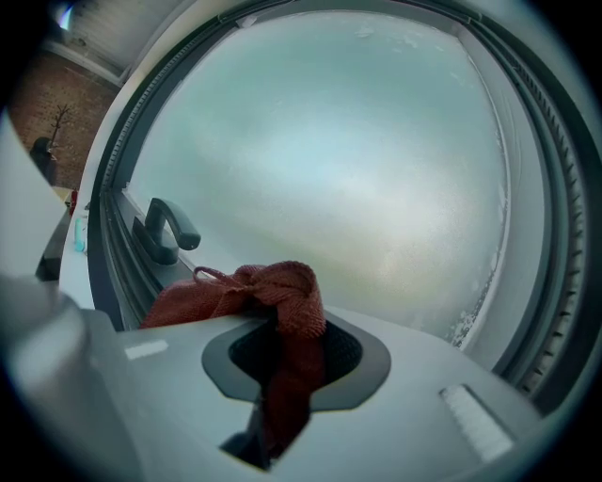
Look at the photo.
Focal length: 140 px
### Determine whether the spot at 386,271 is positioned farther from the camera than the red cloth @ 273,293.
yes

### Find the depth of the spot at 308,336. (in millimeters)
around 69 millimetres

### When you look at this photo, can you tell me which of the two, the spot at 252,144 or the spot at 231,278, is positioned farther away from the camera that took it?
the spot at 252,144

